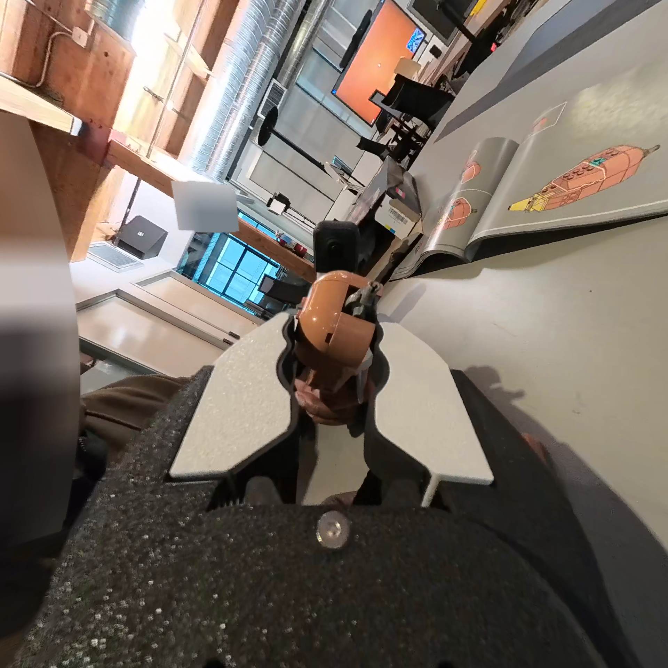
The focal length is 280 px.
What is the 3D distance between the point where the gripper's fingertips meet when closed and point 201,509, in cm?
10.2

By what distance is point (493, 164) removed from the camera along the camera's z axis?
274 millimetres

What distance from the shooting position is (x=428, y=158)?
0.621 meters

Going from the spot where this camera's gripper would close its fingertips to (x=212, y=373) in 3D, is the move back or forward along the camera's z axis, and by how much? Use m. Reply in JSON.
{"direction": "back", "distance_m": 0.055}

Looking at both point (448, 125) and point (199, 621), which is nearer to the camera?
point (199, 621)

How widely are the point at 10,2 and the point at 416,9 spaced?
2.777 m

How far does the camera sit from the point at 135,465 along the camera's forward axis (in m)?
0.063

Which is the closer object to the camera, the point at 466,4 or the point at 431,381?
the point at 431,381

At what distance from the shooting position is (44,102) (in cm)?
210.0

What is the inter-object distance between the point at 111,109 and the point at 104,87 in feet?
0.506

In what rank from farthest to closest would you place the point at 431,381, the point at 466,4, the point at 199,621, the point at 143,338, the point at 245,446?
1. the point at 143,338
2. the point at 466,4
3. the point at 431,381
4. the point at 245,446
5. the point at 199,621

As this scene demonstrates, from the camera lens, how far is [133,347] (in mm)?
2652

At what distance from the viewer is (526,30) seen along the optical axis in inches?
18.42

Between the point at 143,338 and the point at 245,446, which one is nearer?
the point at 245,446

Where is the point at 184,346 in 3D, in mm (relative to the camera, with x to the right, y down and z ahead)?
(-1629, 138, 3055)

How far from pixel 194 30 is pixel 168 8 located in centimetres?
31.8

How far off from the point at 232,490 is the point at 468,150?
0.530 metres

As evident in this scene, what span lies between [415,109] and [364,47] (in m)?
3.657

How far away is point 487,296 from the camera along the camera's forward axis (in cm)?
22.3

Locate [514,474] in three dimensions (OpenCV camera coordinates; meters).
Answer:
(0.041, 0.032, 0.064)

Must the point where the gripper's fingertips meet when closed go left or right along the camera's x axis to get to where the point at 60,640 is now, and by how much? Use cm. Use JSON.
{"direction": "left", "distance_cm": 3.9}

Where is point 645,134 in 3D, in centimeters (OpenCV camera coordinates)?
(18.2, -11.7, 16.4)

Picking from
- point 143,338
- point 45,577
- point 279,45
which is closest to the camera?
point 45,577

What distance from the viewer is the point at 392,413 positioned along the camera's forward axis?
78 mm

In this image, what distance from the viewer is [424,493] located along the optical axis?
65 millimetres

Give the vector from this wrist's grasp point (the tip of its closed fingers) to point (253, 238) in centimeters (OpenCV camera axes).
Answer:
(-84.1, -98.9, 278.2)

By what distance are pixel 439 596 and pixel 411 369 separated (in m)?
0.059
